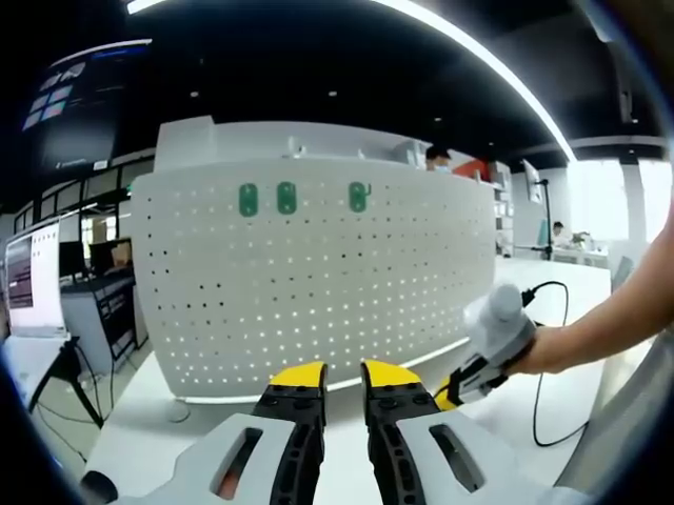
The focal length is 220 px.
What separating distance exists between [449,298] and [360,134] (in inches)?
121.26

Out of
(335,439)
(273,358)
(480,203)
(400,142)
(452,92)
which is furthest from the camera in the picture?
(400,142)

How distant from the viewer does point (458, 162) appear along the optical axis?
138.14 inches

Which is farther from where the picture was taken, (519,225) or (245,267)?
(519,225)

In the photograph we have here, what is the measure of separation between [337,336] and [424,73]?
274.9cm

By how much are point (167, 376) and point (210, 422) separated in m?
0.103

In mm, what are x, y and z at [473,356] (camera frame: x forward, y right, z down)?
(242, 178, 133)

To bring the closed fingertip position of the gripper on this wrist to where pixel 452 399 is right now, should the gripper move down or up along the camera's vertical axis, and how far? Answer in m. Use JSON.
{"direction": "down", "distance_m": 0.128}

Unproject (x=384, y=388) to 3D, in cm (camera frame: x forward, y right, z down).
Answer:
(7.4, 1.7, 5.0)

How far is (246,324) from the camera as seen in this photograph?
0.944 ft

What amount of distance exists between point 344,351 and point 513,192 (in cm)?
555.5

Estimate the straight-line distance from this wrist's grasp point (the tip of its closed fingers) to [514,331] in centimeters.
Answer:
17.8

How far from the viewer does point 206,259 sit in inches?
10.29

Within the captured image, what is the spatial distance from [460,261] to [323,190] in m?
0.306

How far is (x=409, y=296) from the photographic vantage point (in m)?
0.373

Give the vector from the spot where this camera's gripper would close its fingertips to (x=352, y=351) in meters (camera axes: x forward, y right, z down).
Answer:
(0.223, 0.021, 0.106)

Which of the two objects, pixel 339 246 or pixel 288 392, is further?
pixel 339 246

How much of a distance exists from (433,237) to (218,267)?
0.351 m

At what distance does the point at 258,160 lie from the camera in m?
0.269

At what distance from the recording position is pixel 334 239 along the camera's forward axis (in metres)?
0.317

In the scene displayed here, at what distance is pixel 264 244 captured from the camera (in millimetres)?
286

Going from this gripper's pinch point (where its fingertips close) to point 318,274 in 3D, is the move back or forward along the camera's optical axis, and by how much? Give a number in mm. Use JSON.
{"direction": "forward", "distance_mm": 191}

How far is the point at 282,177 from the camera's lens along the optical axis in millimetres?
284

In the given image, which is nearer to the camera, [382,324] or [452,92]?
[382,324]

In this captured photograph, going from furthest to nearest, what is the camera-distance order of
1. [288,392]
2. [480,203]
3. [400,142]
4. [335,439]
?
[400,142], [480,203], [335,439], [288,392]

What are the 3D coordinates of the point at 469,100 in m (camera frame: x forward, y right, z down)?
(2.075, 1.712, -2.098)

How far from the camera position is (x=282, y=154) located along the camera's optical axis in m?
2.588
